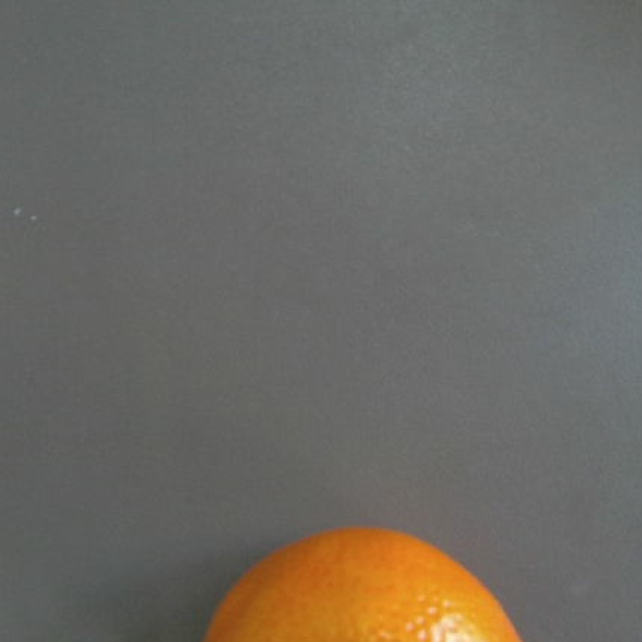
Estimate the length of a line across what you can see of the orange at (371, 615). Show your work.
Physical span ≈ 6.4 cm
Edge pixels: (214, 615), (506, 615)
Span in the image = 506 - 214 = 292 px
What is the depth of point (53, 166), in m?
0.196
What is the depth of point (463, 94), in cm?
19.2
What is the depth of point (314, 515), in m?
0.184
